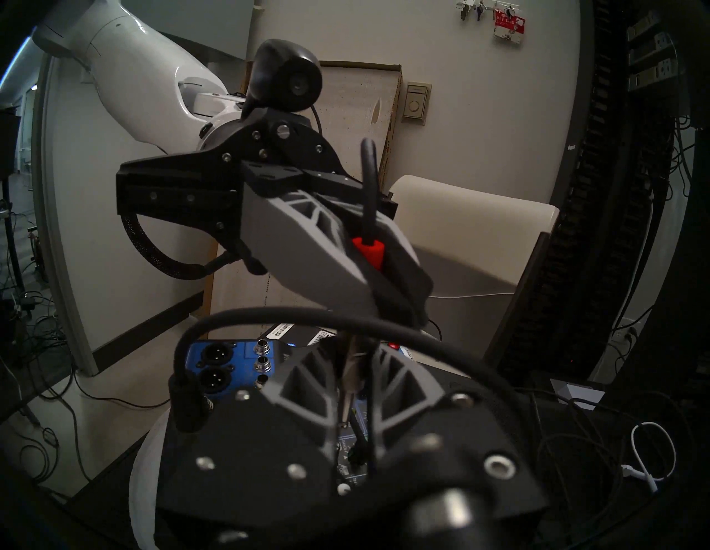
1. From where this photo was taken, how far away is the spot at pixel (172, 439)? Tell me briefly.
The spot at pixel (172, 439) is at a depth of 13.0 cm.
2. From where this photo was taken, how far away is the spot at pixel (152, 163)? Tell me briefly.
The spot at pixel (152, 163) is at a depth of 10.3 cm.
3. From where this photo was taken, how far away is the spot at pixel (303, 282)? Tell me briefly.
The spot at pixel (303, 282) is at a depth of 8.8 cm.
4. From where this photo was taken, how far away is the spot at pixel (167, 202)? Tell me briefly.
The spot at pixel (167, 202) is at a depth of 11.0 cm.
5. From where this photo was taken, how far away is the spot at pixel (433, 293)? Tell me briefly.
The spot at pixel (433, 293) is at a depth of 111.1 cm.
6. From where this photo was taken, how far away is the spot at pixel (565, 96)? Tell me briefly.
The spot at pixel (565, 96) is at a depth of 73.7 cm.
